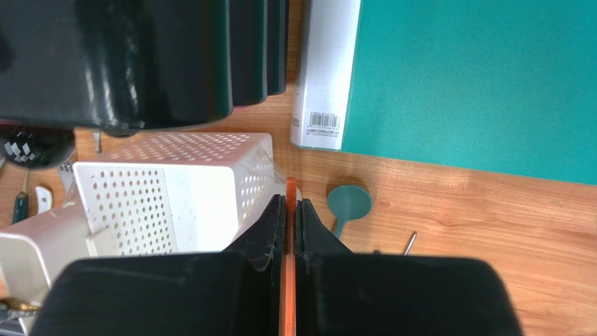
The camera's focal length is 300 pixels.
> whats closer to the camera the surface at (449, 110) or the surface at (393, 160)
The surface at (449, 110)
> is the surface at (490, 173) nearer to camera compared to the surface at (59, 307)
No
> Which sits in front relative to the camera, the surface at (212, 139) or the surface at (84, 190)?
The surface at (84, 190)
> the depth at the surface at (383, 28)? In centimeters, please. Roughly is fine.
Around 22 cm
